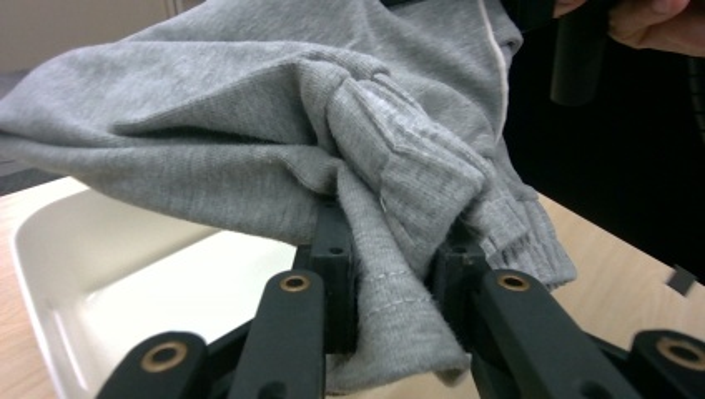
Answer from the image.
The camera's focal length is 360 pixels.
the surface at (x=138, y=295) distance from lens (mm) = 314
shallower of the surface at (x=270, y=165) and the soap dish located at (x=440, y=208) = Not visible.
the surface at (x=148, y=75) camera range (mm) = 135
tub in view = Yes.
